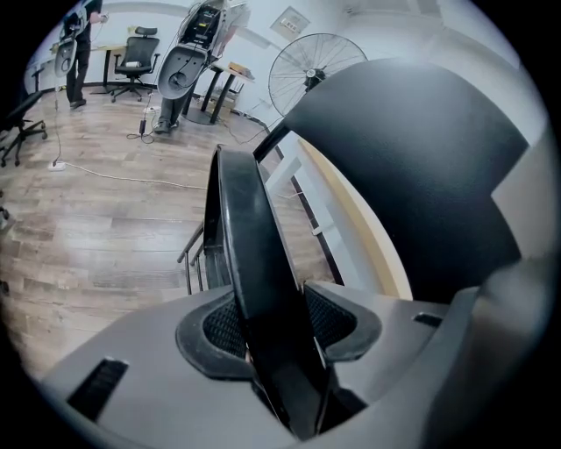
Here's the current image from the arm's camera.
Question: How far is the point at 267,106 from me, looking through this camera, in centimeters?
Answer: 221.6

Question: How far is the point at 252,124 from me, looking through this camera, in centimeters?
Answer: 225.1

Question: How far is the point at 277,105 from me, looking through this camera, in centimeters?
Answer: 89.2

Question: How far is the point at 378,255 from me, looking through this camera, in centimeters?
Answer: 20.8

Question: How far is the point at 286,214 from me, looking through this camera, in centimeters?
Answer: 135.7

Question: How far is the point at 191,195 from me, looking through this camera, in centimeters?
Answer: 83.6

